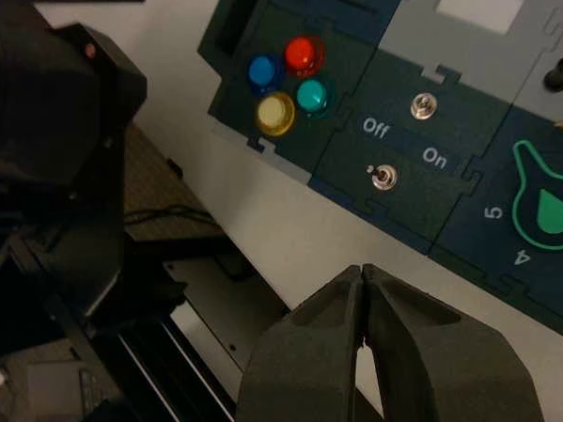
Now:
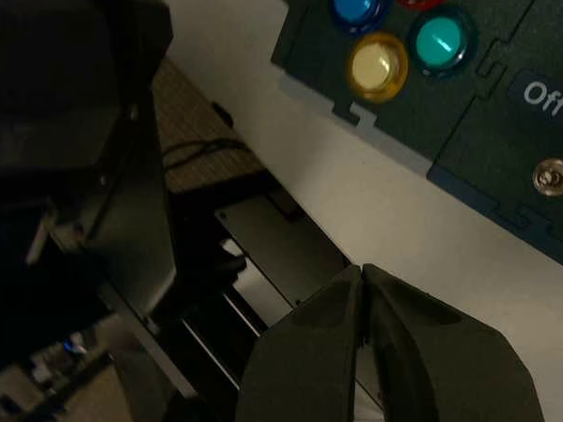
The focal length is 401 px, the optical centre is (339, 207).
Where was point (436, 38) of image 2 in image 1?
[310, 93]
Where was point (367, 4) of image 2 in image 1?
[270, 74]
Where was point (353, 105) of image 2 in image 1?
[260, 139]
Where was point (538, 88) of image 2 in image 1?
[371, 122]
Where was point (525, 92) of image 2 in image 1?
[364, 124]
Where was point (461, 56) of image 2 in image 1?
[325, 104]
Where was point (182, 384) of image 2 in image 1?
[108, 389]
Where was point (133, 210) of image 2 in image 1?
[90, 222]
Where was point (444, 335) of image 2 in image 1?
on the gripper
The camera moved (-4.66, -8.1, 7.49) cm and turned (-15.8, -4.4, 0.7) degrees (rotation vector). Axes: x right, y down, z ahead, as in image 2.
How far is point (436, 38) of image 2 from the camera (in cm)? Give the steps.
Match in image 1: (310, 93)
Lens distortion: small
Corrected for the turn = (310, 93) rotated by (15.8, 4.4, -0.7) degrees = (337, -40)
Disparity in x = 337 - 436 = -99 px
Pixels from centre = 337 - 339 = -2 px
Depth = (focal length × move right - pixels from centre × move ahead) / disparity = (401 × (-4.66) - (-2) × 7.49) / (-99) = (-1868.66 - (-14.98)) / (-99) = -1853.68 / (-99) = 18.7 cm
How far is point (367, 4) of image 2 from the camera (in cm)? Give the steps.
Match in image 1: (270, 74)
Lens distortion: small
Corrected for the turn = (270, 74) rotated by (15.8, 4.4, -0.7) degrees = (291, -62)
Disparity in x = 291 - 367 = -76 px
Pixels from centre = 291 - 339 = -48 px
Depth = (focal length × move right - pixels from centre × move ahead) / disparity = (401 × (-4.66) - (-48) × 7.49) / (-76) = (-1868.66 - (-359.52)) / (-76) = -1509.14 / (-76) = 19.9 cm
